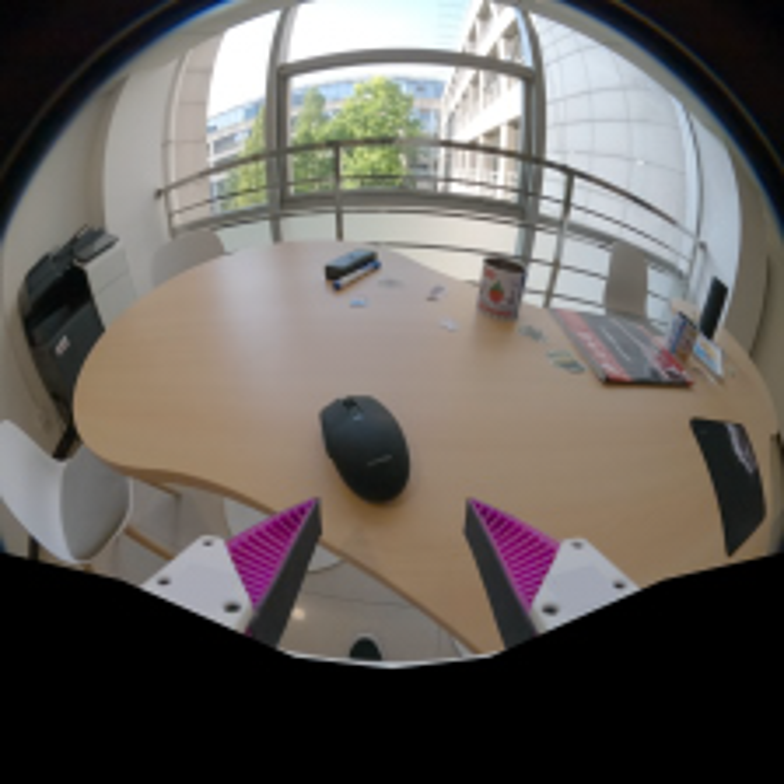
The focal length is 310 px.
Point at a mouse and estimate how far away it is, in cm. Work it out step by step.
Location: (365, 442)
Endpoints: (337, 464), (401, 428)
Size in the image = √((401 − 337)² + (464 − 428)²) = 73 px
Real size ≈ 5.8 cm
Distance = focal length × real size ÷ size in the image = 310 × 5.8 ÷ 73 = 24.6 cm
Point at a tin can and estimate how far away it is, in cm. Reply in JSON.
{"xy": [505, 288], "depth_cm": 42.1}
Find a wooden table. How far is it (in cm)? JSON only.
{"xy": [211, 369], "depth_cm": 35.7}
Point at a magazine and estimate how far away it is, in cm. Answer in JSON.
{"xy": [621, 344], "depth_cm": 41.8}
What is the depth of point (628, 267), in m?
1.10
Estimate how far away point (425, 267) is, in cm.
62.3
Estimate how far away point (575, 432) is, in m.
0.28
